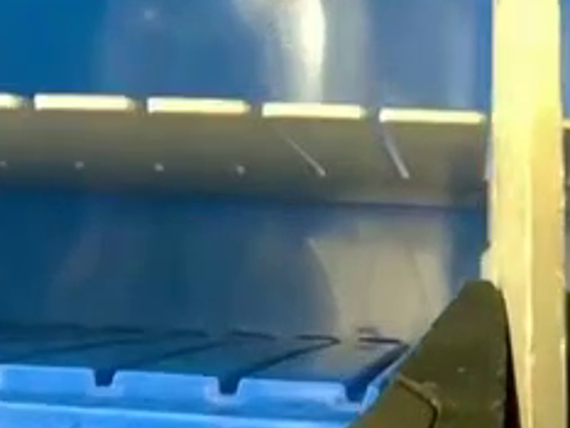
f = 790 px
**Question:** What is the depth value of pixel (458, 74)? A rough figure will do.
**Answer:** Its depth is about 0.29 meters.

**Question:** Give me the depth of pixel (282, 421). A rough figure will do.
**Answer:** 0.17 meters from the camera.

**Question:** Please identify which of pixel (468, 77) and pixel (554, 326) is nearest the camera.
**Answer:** Going with pixel (554, 326).

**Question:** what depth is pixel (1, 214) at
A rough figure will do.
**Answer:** Pixel (1, 214) sits about 0.32 meters away.

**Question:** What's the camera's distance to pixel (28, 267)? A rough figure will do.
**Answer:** Looks like 0.31 meters.

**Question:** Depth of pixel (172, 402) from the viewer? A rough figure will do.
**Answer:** Close to 0.17 meters.

